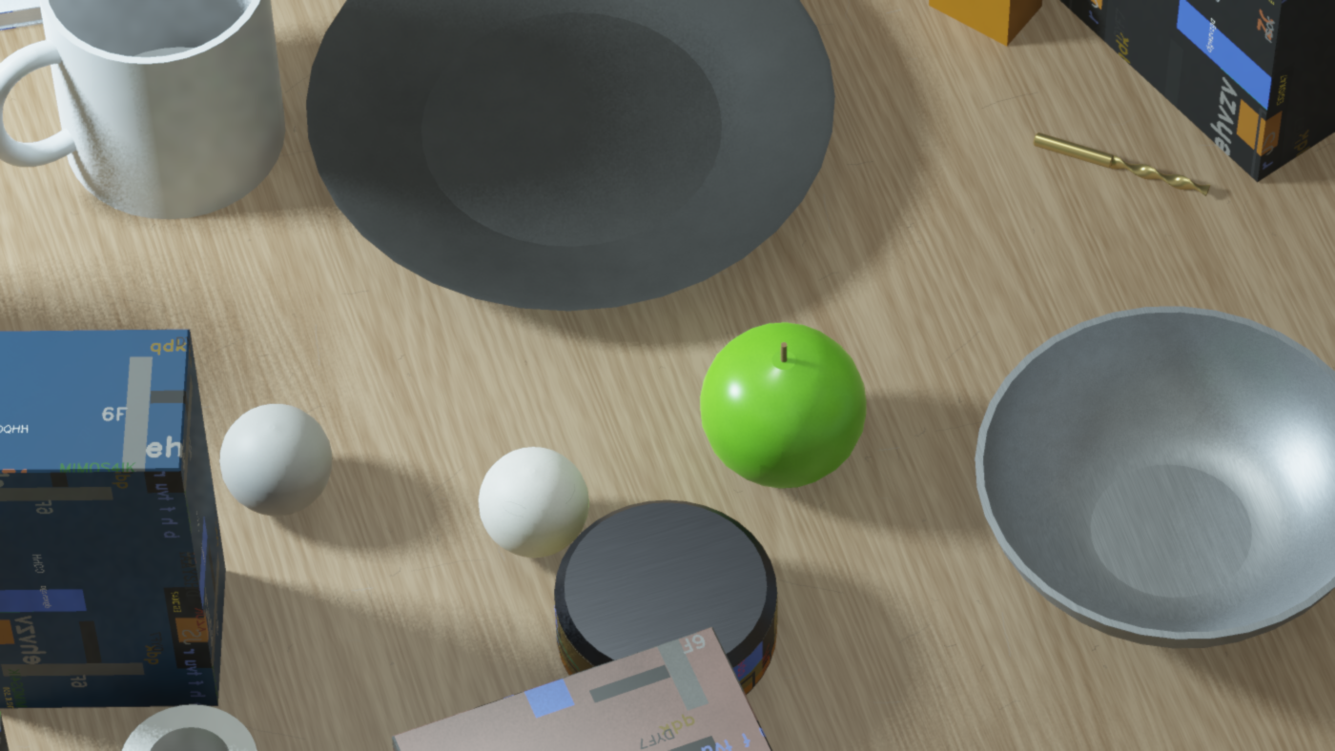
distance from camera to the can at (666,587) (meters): 1.90
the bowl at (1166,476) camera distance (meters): 1.96
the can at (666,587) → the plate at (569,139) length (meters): 0.25
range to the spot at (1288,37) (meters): 1.98
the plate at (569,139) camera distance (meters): 2.06
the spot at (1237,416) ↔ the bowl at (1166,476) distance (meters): 0.04
